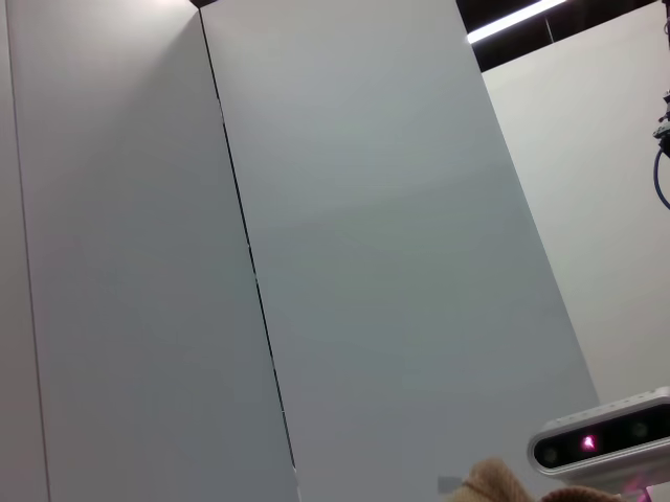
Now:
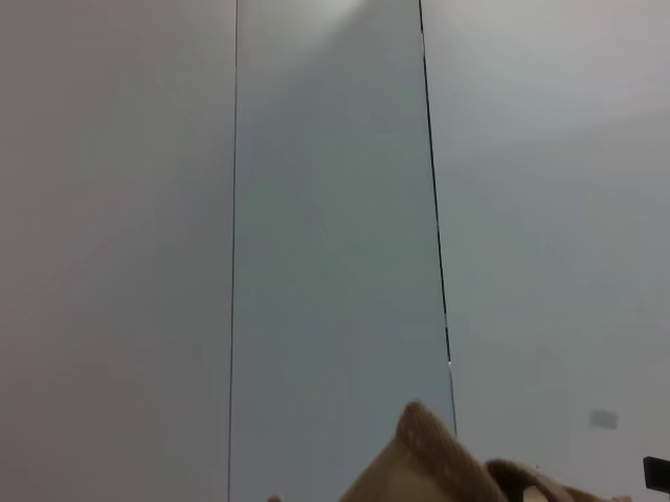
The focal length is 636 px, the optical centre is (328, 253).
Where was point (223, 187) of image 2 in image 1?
[21, 307]
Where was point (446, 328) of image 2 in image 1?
[284, 408]
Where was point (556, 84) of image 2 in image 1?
[360, 149]
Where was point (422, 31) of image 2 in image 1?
[218, 98]
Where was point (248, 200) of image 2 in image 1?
[55, 315]
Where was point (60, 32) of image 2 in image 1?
out of view
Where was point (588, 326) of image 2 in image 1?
[424, 387]
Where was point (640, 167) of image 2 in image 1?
[448, 227]
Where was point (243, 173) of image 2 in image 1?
[44, 283]
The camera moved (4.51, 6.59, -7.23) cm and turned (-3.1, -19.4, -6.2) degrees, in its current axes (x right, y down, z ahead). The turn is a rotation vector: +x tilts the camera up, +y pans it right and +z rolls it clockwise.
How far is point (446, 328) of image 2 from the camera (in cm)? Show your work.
In image 1: (284, 408)
Lens distortion: small
Without the rotation = (284, 408) rotated by (3.1, 19.4, 6.2) degrees = (487, 382)
Shift in y = 382 - 328 = 54 px
Pixels from centre = 382 - 253 = 129 px
Depth = (focal length * move down - pixels from centre * move ahead) / shift = (636 * 6.59 - 129 * (-7.23)) / 54 = (4191.24 - (-932.67)) / 54 = 5123.91 / 54 = 94.9 cm
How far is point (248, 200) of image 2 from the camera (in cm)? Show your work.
In image 1: (55, 315)
Lens distortion: small
Without the rotation = (55, 315) rotated by (3.1, 19.4, 6.2) degrees = (283, 260)
Shift in y = 260 - 200 = 60 px
Pixels from centre = 260 - 253 = 7 px
Depth = (focal length * move down - pixels from centre * move ahead) / shift = (636 * 6.59 - 7 * (-7.23)) / 60 = (4191.24 - (-50.61)) / 60 = 4241.85 / 60 = 70.7 cm
